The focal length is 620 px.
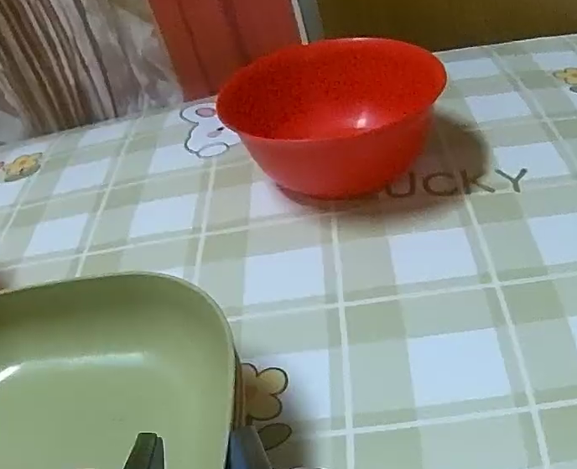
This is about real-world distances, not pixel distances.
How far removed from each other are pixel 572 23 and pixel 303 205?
0.303m

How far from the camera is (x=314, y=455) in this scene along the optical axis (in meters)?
0.206

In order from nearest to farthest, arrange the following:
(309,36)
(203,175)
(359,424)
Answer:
1. (359,424)
2. (203,175)
3. (309,36)

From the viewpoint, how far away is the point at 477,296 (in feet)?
0.818

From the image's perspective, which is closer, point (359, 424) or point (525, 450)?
point (525, 450)

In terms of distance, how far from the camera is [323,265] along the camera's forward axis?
0.280m

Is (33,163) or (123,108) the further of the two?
(123,108)

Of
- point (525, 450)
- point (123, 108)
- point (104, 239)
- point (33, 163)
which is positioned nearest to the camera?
point (525, 450)

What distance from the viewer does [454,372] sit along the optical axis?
0.223 m

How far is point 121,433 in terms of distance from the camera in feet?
0.619

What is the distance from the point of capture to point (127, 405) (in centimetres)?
19.6

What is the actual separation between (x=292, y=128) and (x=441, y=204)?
100 mm

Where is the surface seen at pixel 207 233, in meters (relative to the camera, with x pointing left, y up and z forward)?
(0.041, 0.001, 0.316)

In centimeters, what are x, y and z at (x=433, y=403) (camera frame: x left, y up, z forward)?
(-5.3, -5.9, 21.5)

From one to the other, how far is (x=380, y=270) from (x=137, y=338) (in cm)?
11.3

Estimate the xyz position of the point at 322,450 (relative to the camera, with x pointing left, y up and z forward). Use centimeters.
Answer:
(-1.3, -7.4, 20.8)

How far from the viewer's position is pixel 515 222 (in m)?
0.279

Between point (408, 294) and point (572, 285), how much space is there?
7.1 centimetres

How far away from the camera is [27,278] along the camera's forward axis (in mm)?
318

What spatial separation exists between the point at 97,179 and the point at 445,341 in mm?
246

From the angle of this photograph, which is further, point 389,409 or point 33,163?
point 33,163

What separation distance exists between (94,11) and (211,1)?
0.091 meters

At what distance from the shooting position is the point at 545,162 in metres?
0.311
